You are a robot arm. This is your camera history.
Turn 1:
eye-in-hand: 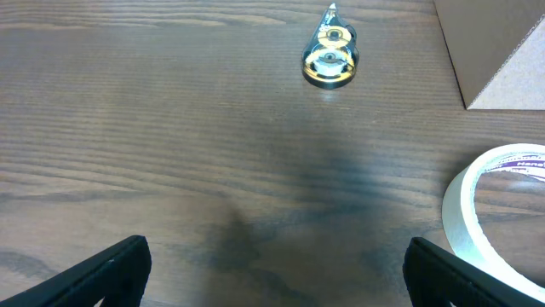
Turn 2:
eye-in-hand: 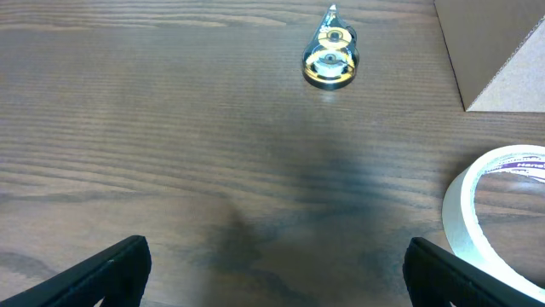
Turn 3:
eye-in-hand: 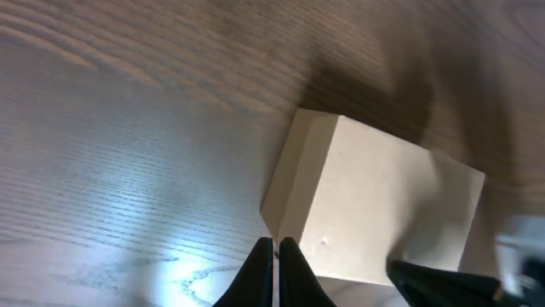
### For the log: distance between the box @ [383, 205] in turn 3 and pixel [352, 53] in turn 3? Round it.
18 centimetres

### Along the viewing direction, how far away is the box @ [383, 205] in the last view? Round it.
25 centimetres

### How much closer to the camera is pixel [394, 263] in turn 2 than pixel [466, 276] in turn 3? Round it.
5 centimetres

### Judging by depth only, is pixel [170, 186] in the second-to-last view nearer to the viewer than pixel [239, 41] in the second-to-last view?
yes

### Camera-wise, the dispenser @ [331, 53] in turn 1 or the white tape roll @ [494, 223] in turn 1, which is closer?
the white tape roll

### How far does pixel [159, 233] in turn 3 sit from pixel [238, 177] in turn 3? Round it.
11 centimetres

